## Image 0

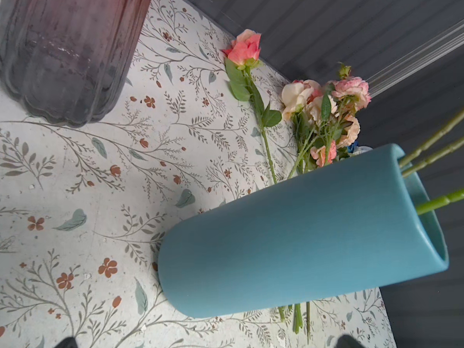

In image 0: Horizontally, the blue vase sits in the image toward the right.
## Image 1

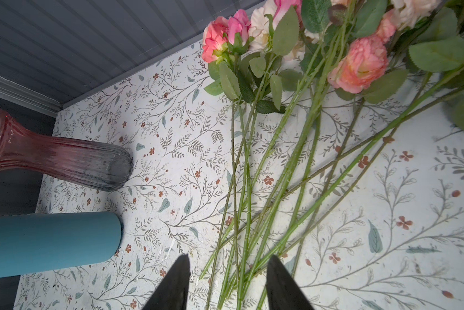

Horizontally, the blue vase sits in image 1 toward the left.
